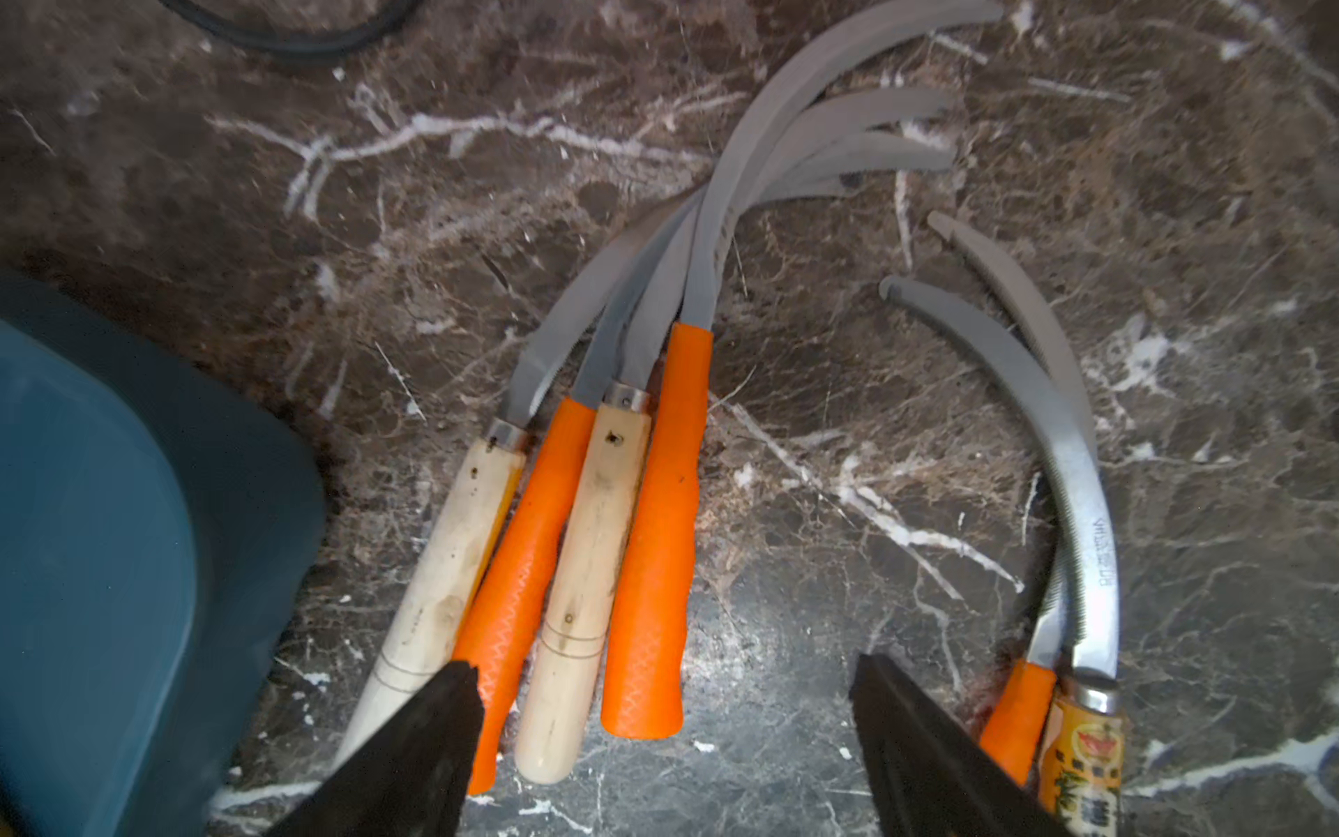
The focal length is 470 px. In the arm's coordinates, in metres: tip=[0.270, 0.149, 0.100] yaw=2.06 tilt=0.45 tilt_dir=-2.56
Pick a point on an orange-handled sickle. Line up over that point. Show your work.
Orange-handled sickle: pixel (648, 623)
Where the gripper would land: (680, 559)
Offset right in the image ~ -0.012 m
Offset up in the image ~ -0.022 m
Image right, in the arm's axes = (cos(yaw), sin(yaw)) = (cos(2.06), sin(2.06)) = (-0.470, 0.883)
Image up, in the arm's axes = (-sin(yaw), cos(yaw)) = (-0.883, -0.470)
Move = offset right * image right + offset up * image up = -0.012 * (-0.470, 0.883) + (-0.022) * (-0.883, -0.470) = (0.025, 0.000) m
New position = tip + move = (0.270, 0.149) + (0.025, 0.000) = (0.295, 0.149) m
Distance to move = sqrt(0.025**2 + 0.000**2) = 0.025 m
Lined up before the move (within 0.02 m)? 0.025 >= 0.02, so no
